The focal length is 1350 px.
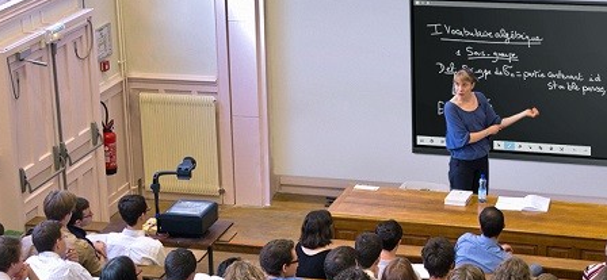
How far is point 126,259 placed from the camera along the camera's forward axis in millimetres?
6518

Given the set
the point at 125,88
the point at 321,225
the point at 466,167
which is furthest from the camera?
the point at 125,88

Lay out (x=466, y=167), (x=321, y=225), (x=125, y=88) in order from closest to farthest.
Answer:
(x=321, y=225), (x=466, y=167), (x=125, y=88)

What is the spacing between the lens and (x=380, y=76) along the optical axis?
1121 cm

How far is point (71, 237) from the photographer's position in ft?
26.4

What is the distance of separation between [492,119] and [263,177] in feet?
8.45

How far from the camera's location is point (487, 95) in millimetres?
10946

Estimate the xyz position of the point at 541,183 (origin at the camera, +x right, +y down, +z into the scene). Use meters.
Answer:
(1.93, 0.35, 11.05)

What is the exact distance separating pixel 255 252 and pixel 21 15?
2458 millimetres

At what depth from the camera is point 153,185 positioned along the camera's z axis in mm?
9642

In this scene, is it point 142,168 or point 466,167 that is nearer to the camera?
point 466,167

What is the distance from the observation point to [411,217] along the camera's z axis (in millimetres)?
9479

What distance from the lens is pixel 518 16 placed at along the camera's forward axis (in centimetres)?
1067

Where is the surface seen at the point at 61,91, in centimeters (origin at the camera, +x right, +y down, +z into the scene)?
(-186, -38, 1037)

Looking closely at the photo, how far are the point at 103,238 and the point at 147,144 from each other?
11.3 feet

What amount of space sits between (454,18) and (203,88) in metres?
2.21

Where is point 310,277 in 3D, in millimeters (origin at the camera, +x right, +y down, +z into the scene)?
(43, 808, 7904)

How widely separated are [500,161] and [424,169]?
2.11 ft

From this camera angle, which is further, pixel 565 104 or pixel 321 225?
pixel 565 104

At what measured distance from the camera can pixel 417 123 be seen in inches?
442

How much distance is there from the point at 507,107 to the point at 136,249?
13.0ft

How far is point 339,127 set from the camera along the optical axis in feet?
37.7
